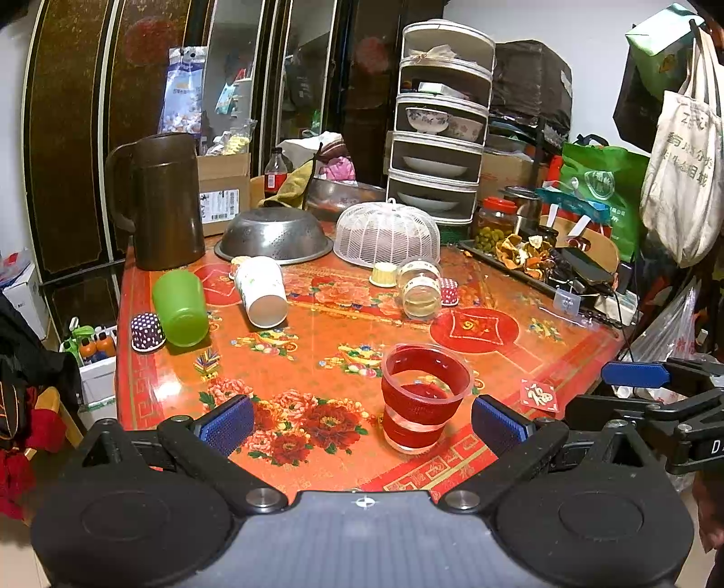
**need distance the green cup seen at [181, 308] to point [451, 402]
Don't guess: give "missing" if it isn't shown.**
11.5 inches.

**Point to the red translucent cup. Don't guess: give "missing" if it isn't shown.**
[423, 398]

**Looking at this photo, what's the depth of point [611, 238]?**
32.9 inches.

